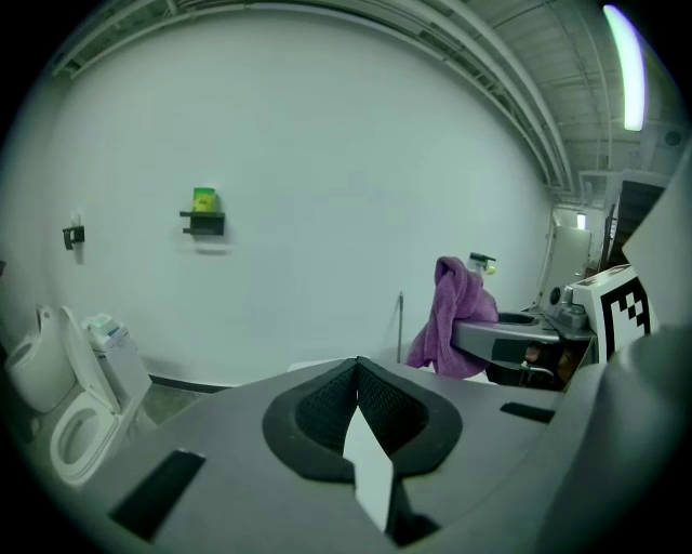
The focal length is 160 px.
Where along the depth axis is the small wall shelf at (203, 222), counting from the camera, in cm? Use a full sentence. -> In this image, the depth of the small wall shelf at (203, 222) is roughly 53.7 cm.
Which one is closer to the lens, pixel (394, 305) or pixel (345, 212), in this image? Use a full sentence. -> The nearer to the camera, of pixel (394, 305) and pixel (345, 212), is pixel (345, 212).
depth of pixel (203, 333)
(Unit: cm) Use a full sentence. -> Seen from the camera, pixel (203, 333) lies at a depth of 69.9 cm.
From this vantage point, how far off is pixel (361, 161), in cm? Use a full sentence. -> The distance between the lens and pixel (361, 161) is 70.5 cm.
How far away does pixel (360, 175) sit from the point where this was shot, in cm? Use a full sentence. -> The z-distance from the camera to pixel (360, 175) is 72.6 cm.
